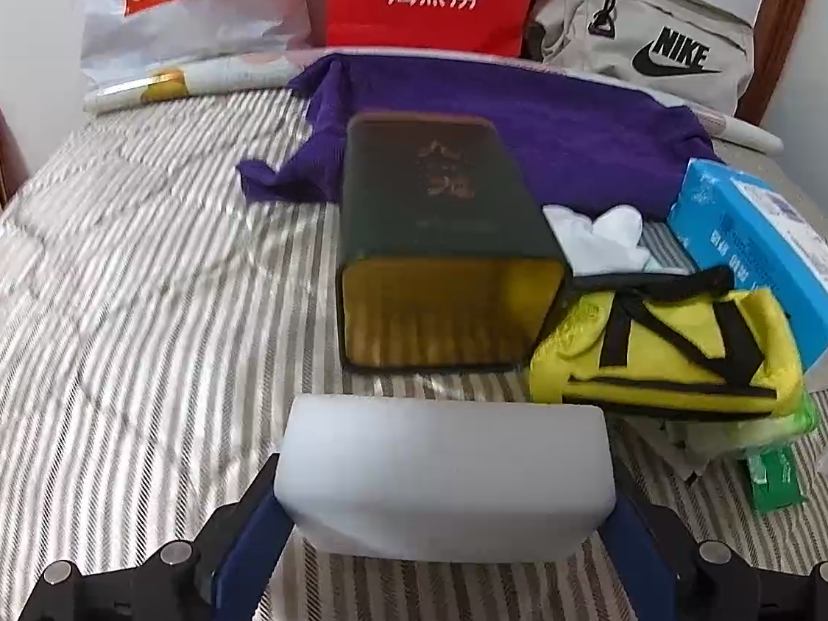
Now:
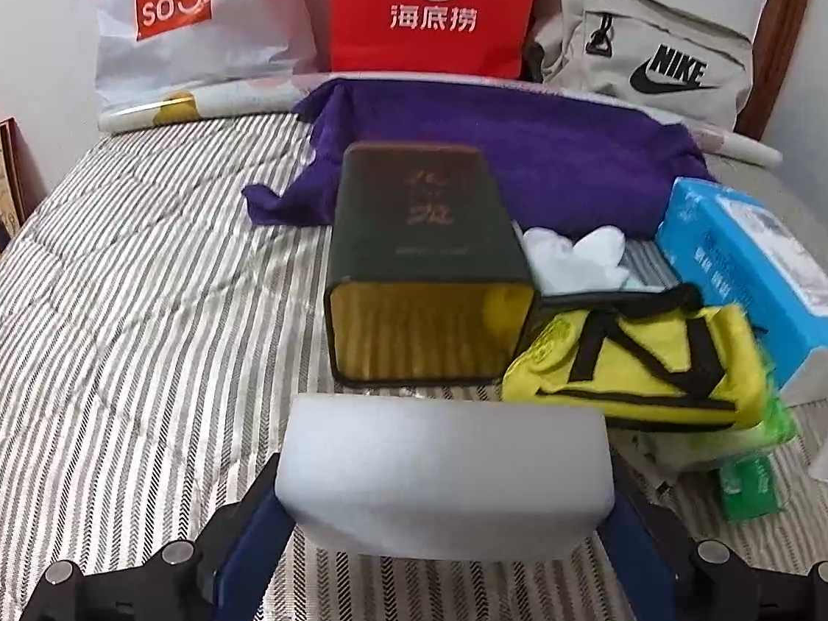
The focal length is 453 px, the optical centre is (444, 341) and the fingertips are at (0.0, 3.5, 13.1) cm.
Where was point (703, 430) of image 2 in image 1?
[739, 418]
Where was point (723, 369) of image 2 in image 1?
[761, 355]
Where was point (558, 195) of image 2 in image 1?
[563, 177]
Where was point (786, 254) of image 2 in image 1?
[802, 239]
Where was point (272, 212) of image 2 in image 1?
[270, 187]
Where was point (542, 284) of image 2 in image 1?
[571, 262]
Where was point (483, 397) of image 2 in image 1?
[503, 386]
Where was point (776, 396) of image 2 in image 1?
[804, 384]
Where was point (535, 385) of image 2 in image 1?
[566, 371]
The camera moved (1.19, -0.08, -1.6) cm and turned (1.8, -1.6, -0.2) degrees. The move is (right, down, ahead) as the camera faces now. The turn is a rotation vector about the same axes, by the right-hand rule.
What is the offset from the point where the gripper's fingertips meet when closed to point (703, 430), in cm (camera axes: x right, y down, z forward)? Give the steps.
Match in image 1: (739, 418)
Lens distortion: too large to triangulate
Depth by eye ≈ 14.1 cm
Right of the camera ≈ 9.3 cm
Down from the camera ≈ 3.2 cm
Offset = (right, down, depth) − fingertips = (9.3, 3.2, 14.1) − (0.0, 3.5, 13.1) = (9.3, -0.3, 1.0) cm
If I closed now, would that point be between the fingertips? no
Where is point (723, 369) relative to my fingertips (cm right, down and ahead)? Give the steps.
Match in image 1: (761, 355)
Lens distortion: too large to triangulate
Depth by eye ≈ 14.6 cm
Right of the camera ≈ 10.4 cm
Down from the camera ≈ 1.0 cm
Offset = (right, down, depth) − fingertips = (10.4, 1.0, 14.6) − (0.0, 3.5, 13.1) = (10.4, -2.5, 1.5) cm
If I closed now, would that point be between the fingertips? no
